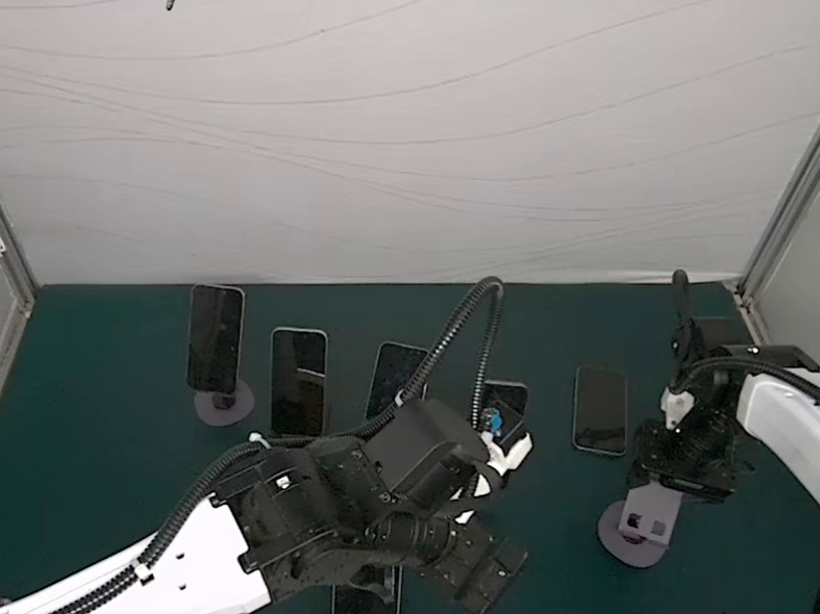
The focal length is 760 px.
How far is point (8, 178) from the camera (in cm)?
110.6
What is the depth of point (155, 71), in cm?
98.3
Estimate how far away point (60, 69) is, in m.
0.988
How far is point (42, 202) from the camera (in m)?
1.127
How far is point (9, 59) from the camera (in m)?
0.966
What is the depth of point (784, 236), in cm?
117.3
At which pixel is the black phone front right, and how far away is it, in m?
(601, 395), 1.103 m
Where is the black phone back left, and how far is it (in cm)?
(218, 366), 102.8 cm
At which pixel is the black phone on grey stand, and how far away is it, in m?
(403, 363), 0.974 m
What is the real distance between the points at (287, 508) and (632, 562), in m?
0.622
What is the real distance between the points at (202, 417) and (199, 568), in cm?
66.3
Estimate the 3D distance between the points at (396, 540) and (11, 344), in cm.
91.0
